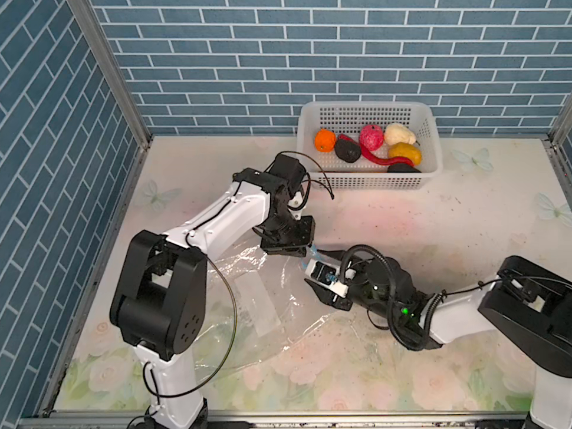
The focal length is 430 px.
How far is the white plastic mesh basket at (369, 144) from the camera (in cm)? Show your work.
Edges: (369, 101), (369, 188)
True size ≈ 24.2 cm
Apparent size = 188 - 101 = 87 px
Distance = focal length · true size / apparent size = 430 · 24.2 / 87 = 119.6 cm
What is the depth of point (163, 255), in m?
0.53
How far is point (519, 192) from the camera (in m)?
1.13
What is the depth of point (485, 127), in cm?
126.2
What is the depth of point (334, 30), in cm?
101.8
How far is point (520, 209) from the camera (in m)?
1.09
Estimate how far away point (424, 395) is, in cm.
81.3
